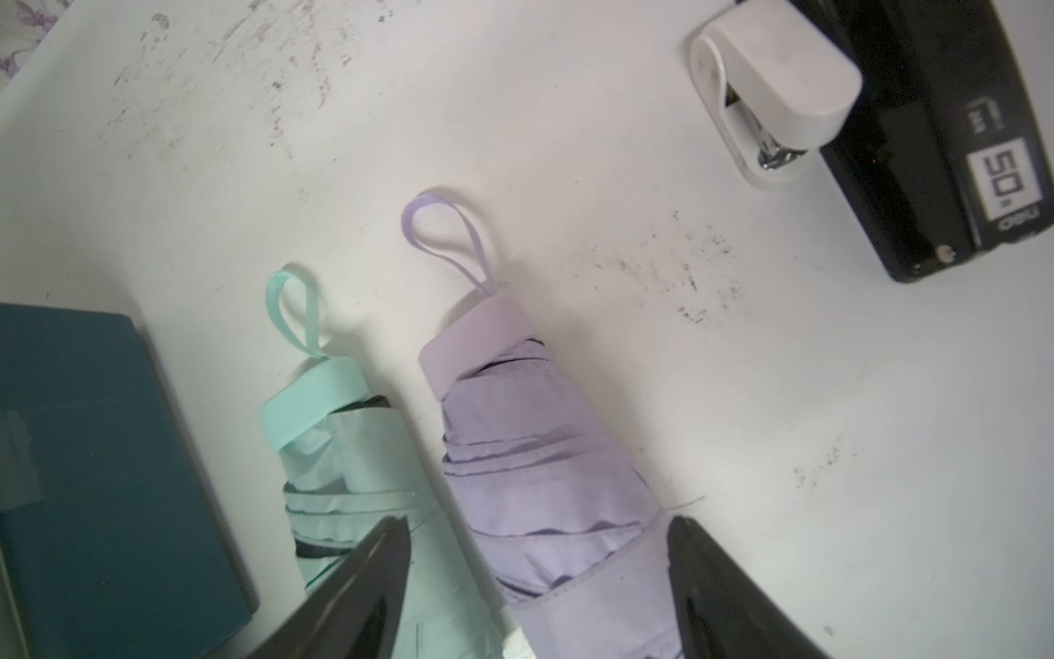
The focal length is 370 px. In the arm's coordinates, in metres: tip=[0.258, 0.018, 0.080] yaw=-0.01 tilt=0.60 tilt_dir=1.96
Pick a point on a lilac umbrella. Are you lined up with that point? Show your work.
Lilac umbrella: at (565, 518)
Going straight down, the gripper lands at: (561, 486)
Offset right in the picture ≈ 0.002 m
Offset up in the picture ≈ -0.011 m
Picture right, in the arm's axes = (cos(yaw), sin(yaw)) = (cos(-0.01), sin(-0.01)) = (1.000, -0.010)
Picture up, in the arm's axes = (-sin(yaw), cos(yaw)) = (0.010, 1.000)
Move = offset right × picture right + offset up × picture up = 0.002 × (1.000, -0.010) + (-0.011) × (0.010, 1.000) = (0.002, -0.011) m
Goal = tip + move = (0.258, 0.018) + (0.002, -0.011) = (0.260, 0.007) m
Distance to move = √(0.002² + (-0.011)²) = 0.011 m
Lined up (within 0.02 m)? 0.011 < 0.02, so yes
